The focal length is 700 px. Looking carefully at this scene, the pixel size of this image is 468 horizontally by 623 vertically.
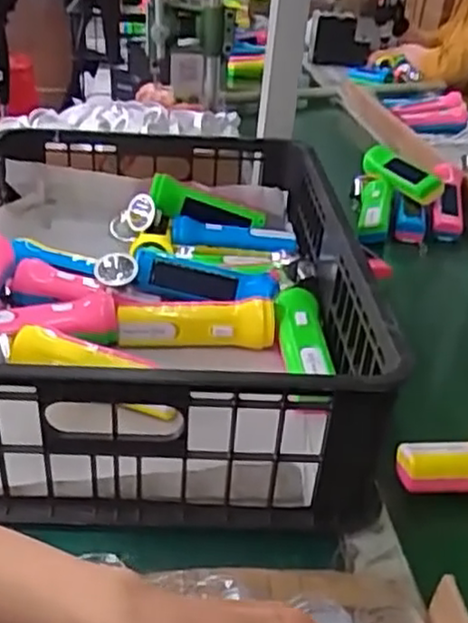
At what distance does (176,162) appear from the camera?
0.921m

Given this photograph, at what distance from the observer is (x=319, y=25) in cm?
225.4

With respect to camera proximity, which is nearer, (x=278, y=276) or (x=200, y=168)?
(x=278, y=276)

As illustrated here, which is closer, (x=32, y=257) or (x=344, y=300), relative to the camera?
(x=344, y=300)

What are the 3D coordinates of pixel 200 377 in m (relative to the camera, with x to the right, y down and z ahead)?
(-0.021, 0.042, 0.436)

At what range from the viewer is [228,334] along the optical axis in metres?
0.705

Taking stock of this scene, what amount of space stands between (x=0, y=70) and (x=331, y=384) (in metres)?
2.173

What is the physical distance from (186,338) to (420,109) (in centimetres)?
115.1

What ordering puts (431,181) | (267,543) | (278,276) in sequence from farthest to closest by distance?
(431,181) > (278,276) > (267,543)

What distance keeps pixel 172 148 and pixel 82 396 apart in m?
0.549

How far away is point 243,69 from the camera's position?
6.899 ft

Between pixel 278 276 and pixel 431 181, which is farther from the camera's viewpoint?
pixel 431 181

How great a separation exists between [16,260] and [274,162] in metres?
0.356

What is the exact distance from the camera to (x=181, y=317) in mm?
698

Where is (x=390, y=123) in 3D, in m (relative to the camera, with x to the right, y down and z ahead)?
(0.335, -0.399, 1.610)

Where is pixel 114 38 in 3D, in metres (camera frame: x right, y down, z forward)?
(-0.289, -0.643, 1.763)

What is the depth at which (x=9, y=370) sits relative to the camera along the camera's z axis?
42.6cm

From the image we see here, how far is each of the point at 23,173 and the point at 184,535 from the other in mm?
566

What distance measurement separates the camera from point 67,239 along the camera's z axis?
921 millimetres

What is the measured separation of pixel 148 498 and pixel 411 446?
220 millimetres

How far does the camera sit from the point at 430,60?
2138 millimetres

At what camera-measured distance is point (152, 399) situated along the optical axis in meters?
0.444

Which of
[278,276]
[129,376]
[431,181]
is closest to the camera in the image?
[129,376]
